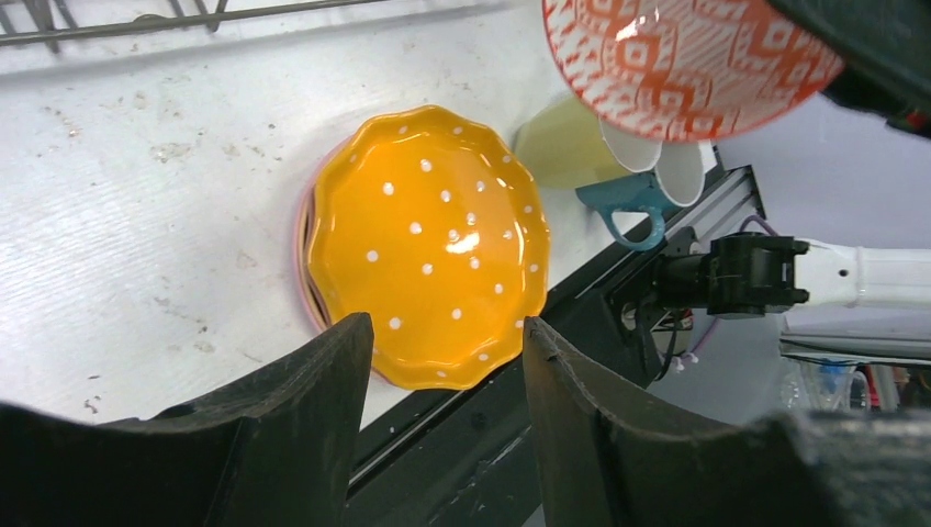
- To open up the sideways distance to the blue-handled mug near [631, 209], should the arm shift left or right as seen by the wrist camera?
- left
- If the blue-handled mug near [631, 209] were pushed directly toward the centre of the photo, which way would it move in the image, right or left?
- left
